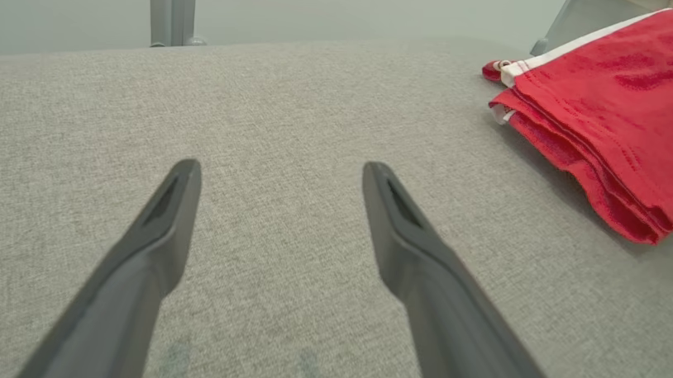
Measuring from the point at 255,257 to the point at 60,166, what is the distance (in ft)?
0.36

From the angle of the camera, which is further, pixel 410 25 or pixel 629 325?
pixel 410 25

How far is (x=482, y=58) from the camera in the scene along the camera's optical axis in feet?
1.63

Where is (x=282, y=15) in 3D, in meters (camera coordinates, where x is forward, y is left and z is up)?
(0.687, 0.093, 0.310)

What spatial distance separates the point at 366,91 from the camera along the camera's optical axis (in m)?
0.33

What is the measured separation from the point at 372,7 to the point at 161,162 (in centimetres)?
70.3

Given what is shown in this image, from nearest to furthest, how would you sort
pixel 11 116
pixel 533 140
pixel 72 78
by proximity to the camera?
pixel 11 116 < pixel 72 78 < pixel 533 140

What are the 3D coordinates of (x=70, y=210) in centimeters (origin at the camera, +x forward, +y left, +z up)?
(16.3, 11.7, -1.0)

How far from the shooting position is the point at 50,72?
0.25m

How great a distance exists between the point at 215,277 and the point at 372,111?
186 mm

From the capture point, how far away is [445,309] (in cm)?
7.3

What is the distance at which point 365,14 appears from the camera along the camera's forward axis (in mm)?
792

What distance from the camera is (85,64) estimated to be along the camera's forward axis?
270mm

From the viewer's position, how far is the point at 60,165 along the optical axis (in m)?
0.18

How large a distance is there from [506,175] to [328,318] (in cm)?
17.7

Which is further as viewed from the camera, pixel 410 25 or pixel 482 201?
pixel 410 25

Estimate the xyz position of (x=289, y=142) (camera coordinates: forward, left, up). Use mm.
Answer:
(245, 28, 29)

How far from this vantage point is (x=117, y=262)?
0.221 feet

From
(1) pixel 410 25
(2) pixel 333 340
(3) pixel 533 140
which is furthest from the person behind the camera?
(1) pixel 410 25

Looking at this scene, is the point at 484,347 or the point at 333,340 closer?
the point at 484,347

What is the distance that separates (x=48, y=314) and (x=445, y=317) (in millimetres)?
135

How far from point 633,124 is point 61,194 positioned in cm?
33.6

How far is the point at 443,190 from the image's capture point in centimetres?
25.3
